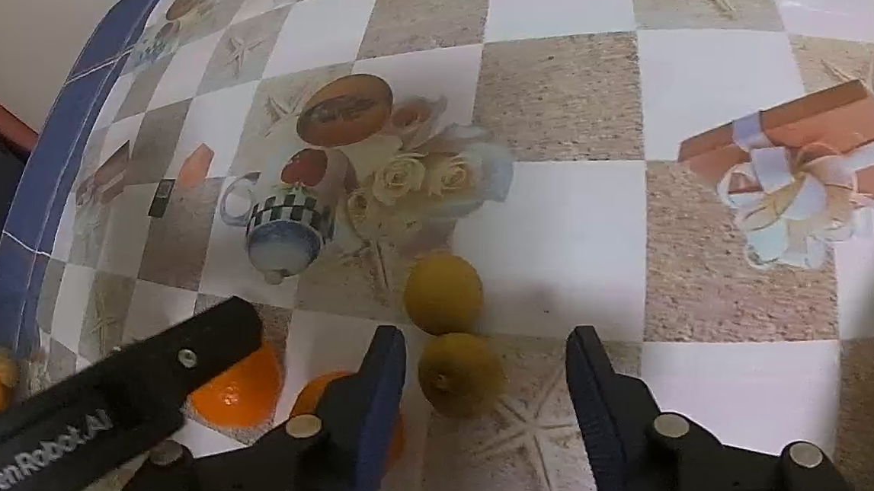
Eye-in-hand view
Left or right: which way does the small orange fruit at (244, 398) travel to reach the small yellow-brown round fruit at (459, 367) in this shot?
=> right
Hey, can you tell me if the small yellow-brown round fruit at (459, 367) is wider than 4 cm?
=> nope
